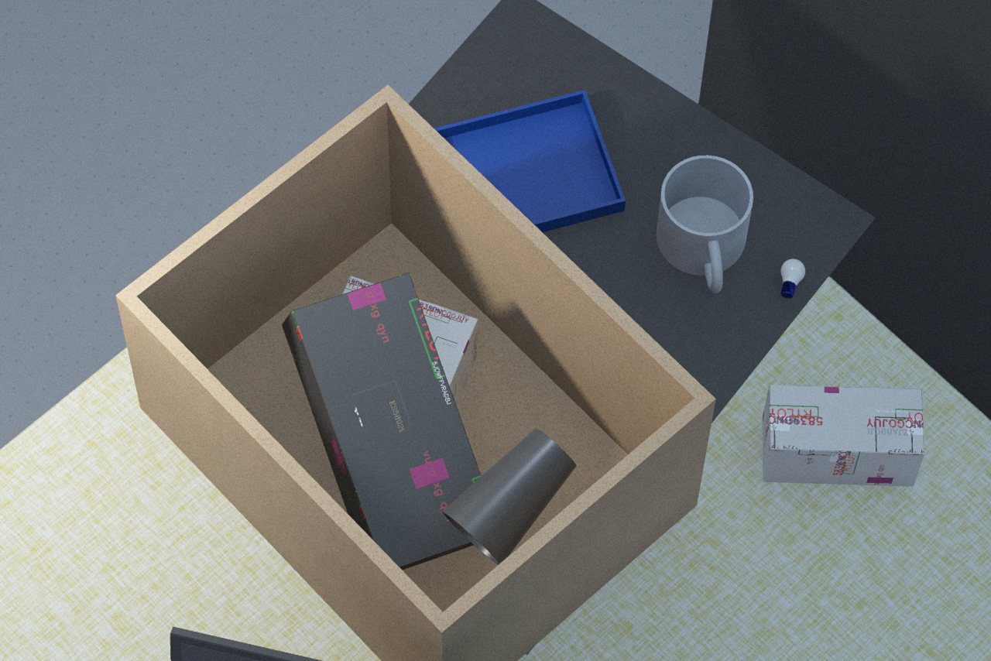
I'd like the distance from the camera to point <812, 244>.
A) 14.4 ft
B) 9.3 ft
B) 9.3 ft
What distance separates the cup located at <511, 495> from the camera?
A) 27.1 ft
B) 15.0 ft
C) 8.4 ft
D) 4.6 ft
C) 8.4 ft
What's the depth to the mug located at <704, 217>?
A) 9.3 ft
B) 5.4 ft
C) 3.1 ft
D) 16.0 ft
A) 9.3 ft
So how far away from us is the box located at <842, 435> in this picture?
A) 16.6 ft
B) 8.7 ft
B) 8.7 ft
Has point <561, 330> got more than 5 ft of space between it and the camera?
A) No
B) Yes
B) Yes
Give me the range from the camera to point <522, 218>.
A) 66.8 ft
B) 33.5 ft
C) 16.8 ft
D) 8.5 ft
D) 8.5 ft
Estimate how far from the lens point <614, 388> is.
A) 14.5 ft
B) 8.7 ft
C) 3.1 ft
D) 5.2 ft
B) 8.7 ft
